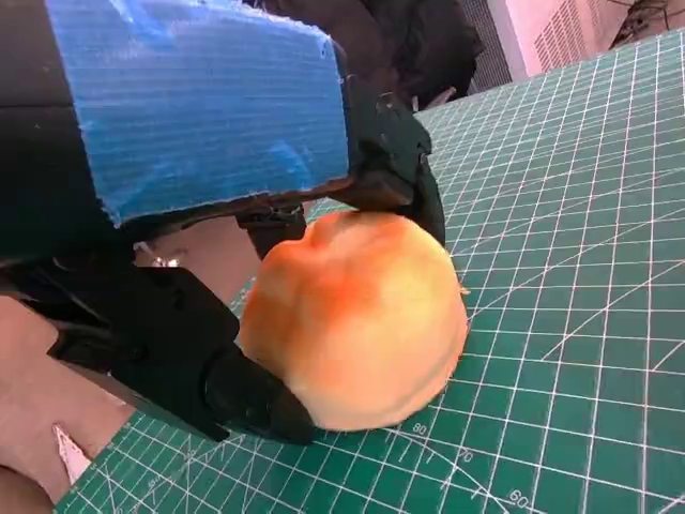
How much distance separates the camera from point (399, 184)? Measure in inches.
about 4.6in
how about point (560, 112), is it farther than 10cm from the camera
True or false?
true
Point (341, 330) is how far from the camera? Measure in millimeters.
about 100mm
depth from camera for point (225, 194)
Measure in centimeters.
about 6.3cm
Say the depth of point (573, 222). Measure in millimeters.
about 149mm
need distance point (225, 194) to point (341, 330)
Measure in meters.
about 0.049m
